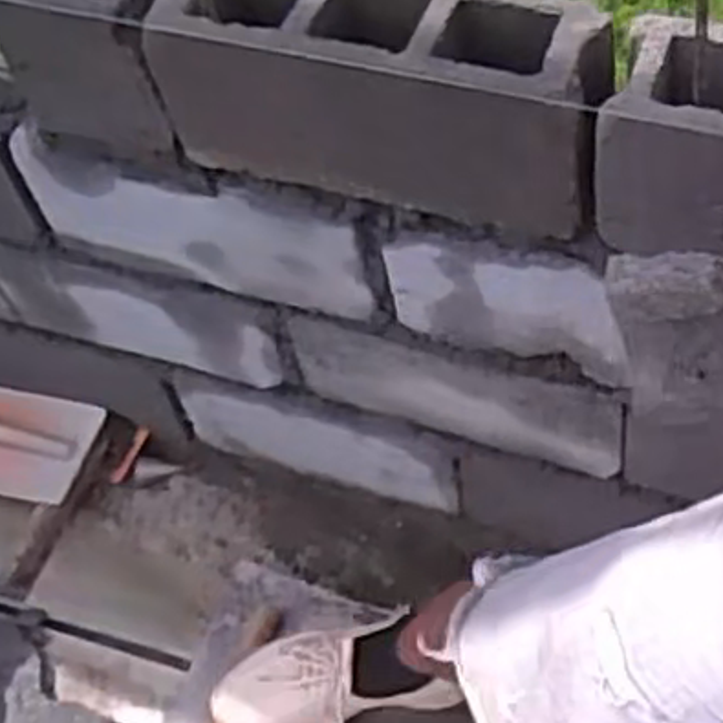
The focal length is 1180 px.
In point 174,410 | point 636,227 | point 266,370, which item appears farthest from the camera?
point 174,410

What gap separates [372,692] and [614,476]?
15.71 inches

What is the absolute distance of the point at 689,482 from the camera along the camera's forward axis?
1.423 m

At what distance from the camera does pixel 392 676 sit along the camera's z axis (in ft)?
4.239

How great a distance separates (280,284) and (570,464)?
0.417 m

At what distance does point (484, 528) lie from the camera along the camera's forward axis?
1.754 meters

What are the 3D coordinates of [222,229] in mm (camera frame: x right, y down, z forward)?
(-153, -148, 1333)

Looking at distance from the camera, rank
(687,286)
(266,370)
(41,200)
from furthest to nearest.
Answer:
(266,370), (41,200), (687,286)

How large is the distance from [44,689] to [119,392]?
0.453 meters

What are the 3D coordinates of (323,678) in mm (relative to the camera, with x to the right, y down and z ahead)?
(-37, 330, 1290)

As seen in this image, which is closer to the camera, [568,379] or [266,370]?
[568,379]

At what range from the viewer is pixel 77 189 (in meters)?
1.384

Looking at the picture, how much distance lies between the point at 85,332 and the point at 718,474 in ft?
2.938

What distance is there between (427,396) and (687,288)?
77.6 centimetres

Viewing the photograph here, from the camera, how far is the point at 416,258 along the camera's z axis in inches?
48.16

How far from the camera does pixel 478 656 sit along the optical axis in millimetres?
829

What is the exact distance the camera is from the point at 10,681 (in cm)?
161.9

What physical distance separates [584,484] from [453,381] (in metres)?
0.238

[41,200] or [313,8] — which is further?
[41,200]

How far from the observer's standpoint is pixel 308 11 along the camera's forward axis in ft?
3.495

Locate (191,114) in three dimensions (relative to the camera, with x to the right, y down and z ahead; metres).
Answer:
(-0.165, -0.243, 1.168)

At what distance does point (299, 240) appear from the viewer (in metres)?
1.293

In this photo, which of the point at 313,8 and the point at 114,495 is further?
the point at 114,495
